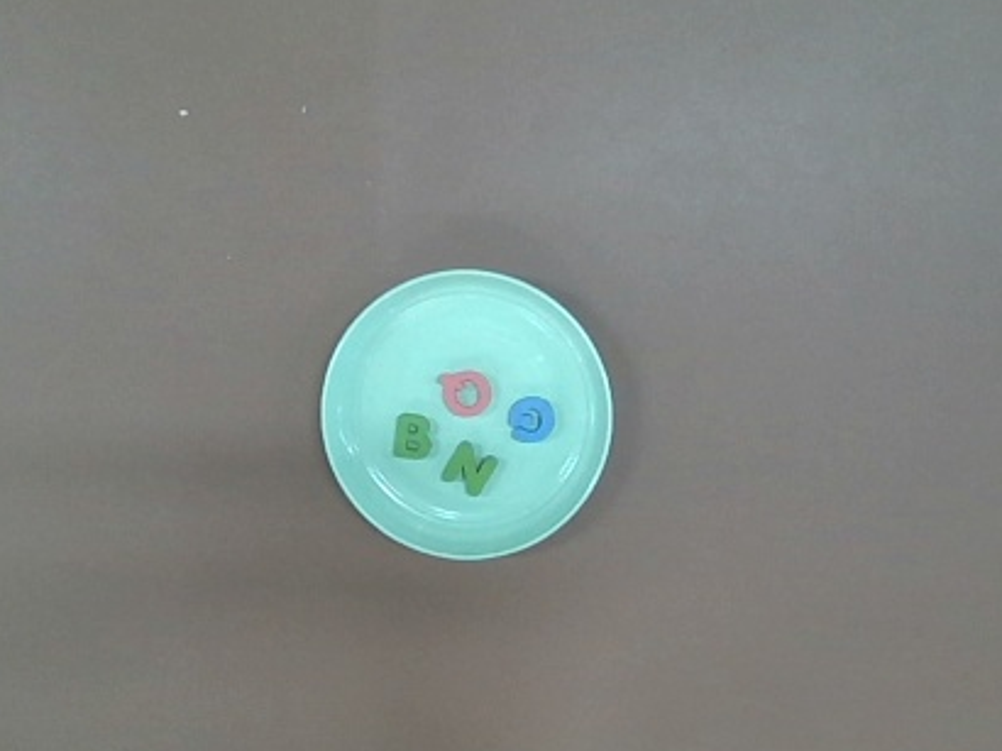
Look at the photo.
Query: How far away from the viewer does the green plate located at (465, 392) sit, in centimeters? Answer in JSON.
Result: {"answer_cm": 66.1}
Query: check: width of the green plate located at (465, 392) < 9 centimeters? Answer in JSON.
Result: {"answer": false}
